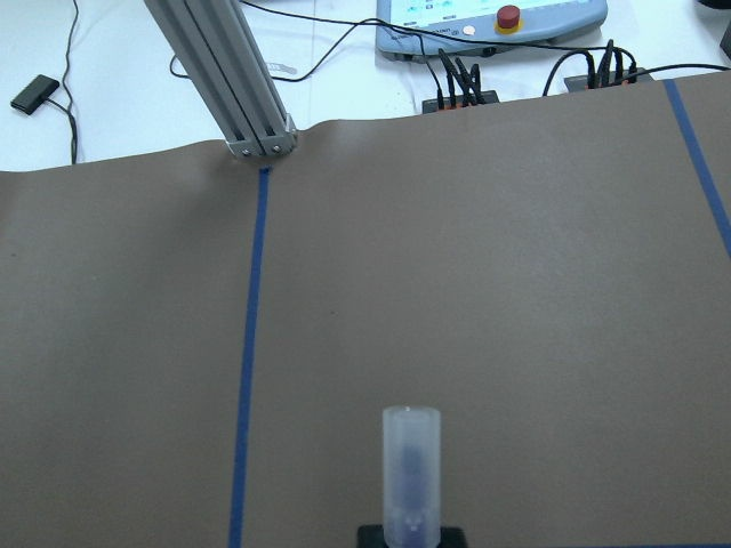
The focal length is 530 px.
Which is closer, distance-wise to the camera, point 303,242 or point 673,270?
point 673,270

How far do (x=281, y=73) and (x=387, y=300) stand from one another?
476mm

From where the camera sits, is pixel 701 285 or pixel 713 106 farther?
pixel 713 106

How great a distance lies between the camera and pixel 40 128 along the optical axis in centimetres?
82.6

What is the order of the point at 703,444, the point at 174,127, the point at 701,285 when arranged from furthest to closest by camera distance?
the point at 174,127 → the point at 701,285 → the point at 703,444

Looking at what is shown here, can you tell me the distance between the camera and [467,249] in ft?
1.503

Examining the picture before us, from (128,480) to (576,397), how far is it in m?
0.351

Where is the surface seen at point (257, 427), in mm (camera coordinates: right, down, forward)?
(-86, 124, 418)

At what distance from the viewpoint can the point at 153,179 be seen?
571mm

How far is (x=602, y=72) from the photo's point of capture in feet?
1.949

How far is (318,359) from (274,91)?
25.6cm

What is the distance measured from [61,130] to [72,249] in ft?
1.214

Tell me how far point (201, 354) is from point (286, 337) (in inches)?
3.02

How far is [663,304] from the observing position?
0.403 metres

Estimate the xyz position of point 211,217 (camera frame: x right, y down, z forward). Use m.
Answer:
(-0.155, -0.055, 0.530)

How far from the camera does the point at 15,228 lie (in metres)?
0.577

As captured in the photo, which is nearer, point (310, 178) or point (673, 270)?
point (673, 270)

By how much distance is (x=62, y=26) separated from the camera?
37.33 inches

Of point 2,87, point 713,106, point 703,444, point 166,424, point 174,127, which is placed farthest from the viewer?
point 2,87

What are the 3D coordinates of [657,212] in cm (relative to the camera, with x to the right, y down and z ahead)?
(24.4, -5.0, 44.0)

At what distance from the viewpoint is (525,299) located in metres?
0.426

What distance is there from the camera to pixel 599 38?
0.682m

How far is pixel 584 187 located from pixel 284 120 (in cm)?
29.2
